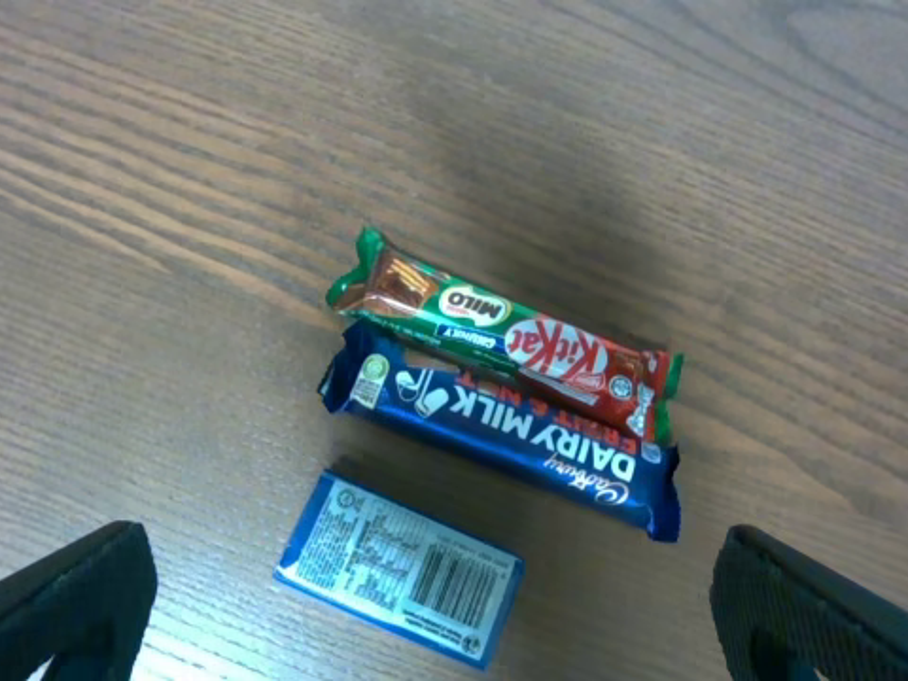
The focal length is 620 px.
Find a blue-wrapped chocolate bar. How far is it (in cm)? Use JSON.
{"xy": [388, 384], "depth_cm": 22.6}
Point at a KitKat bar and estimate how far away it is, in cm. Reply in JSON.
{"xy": [610, 379], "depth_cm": 23.3}
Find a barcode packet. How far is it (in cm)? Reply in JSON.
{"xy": [383, 560], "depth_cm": 20.3}
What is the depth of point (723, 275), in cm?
27.7
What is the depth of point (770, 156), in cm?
30.0
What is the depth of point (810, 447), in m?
0.259
